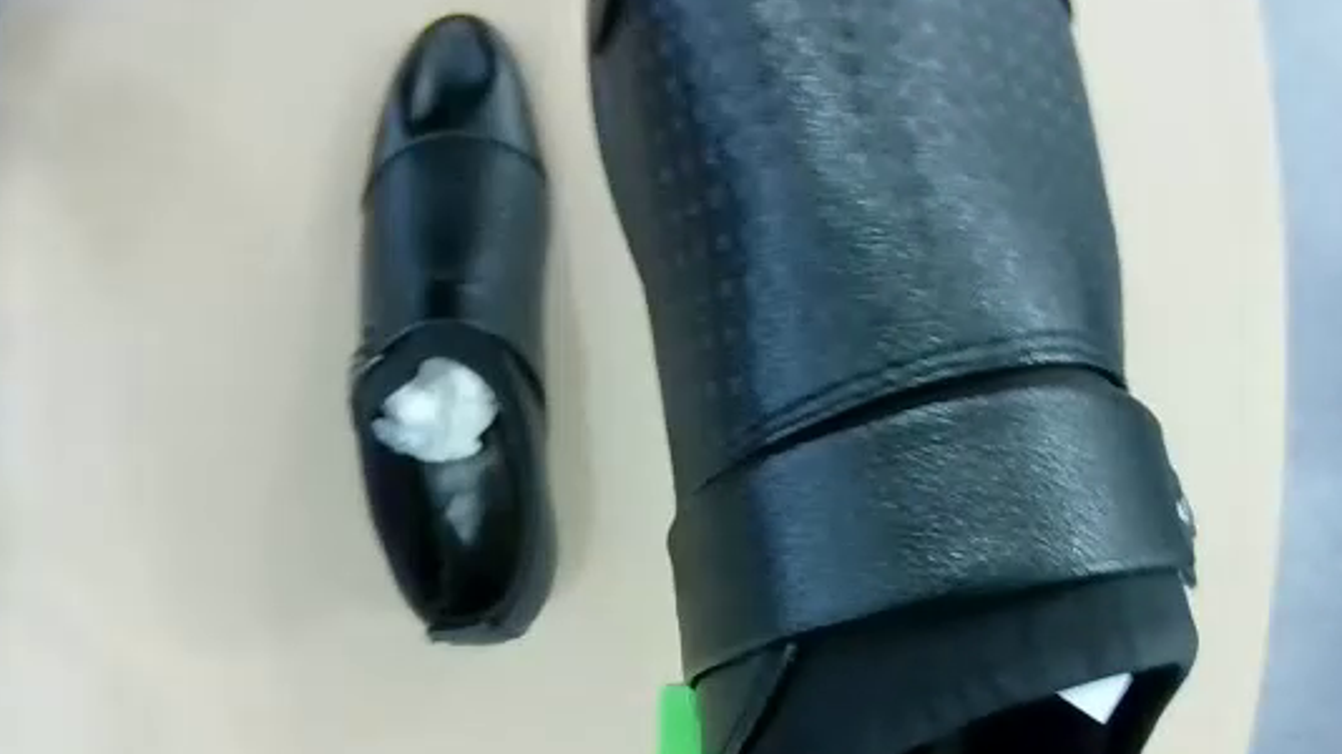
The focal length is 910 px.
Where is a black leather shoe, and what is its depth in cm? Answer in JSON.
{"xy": [446, 395], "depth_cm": 33.0}
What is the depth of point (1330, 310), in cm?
132.1
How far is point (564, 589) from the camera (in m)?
0.426
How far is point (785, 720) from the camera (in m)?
0.097
